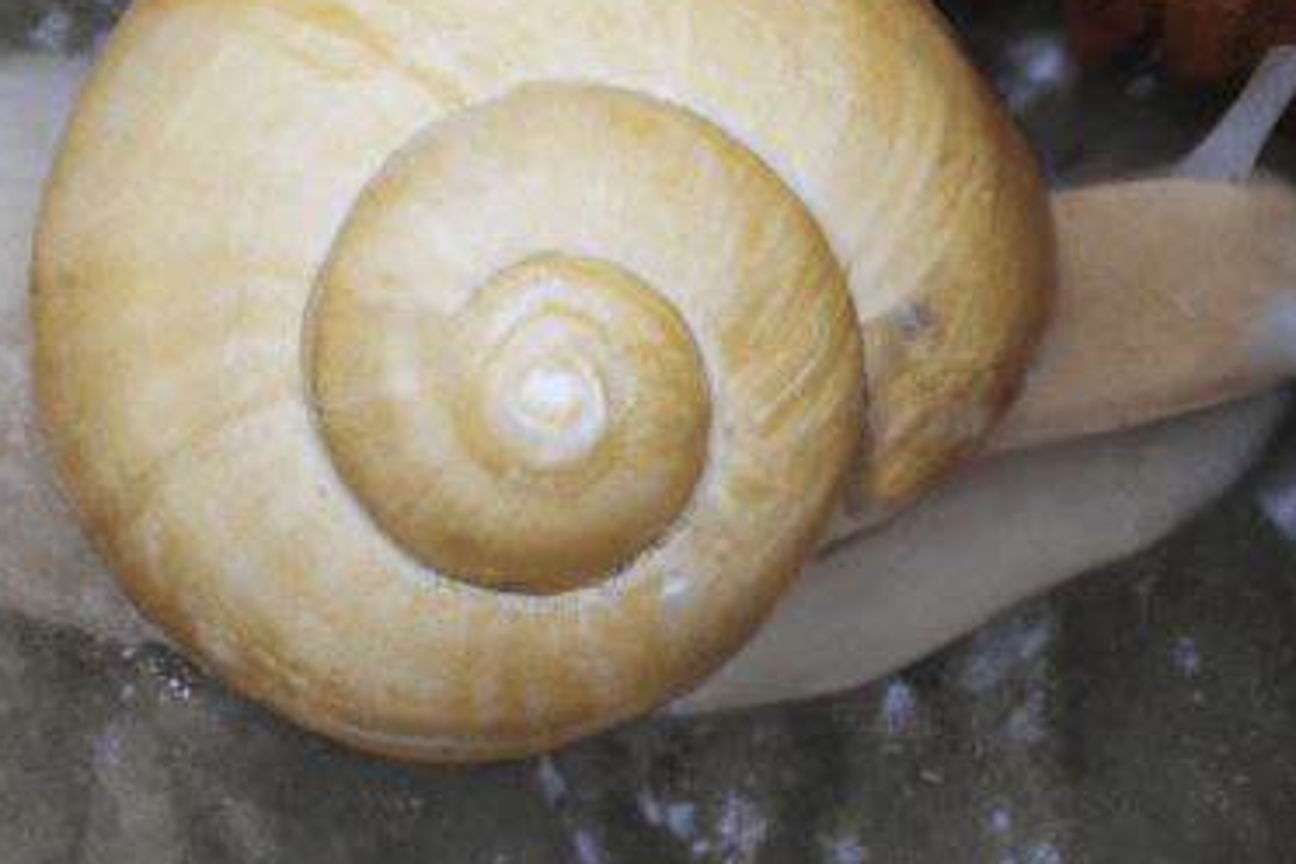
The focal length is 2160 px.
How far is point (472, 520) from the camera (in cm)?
4.4
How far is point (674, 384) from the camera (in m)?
0.04
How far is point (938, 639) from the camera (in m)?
0.06
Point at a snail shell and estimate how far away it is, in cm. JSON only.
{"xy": [520, 276], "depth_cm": 4.3}
